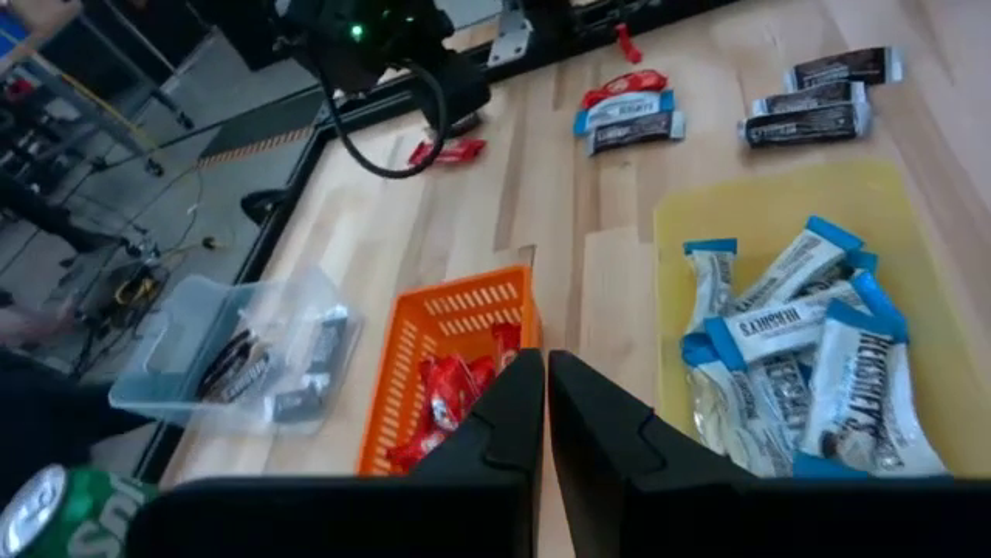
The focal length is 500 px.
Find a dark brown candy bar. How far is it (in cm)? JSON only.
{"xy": [658, 126], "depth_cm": 44.3}
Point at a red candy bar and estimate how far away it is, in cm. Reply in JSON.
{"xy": [644, 79], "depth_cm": 48.2}
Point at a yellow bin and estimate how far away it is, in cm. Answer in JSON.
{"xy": [754, 210], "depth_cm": 31.7}
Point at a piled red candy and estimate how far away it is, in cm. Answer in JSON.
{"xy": [456, 380], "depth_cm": 33.2}
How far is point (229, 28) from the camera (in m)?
4.182
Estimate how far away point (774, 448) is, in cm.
25.0
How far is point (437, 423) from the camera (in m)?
0.331
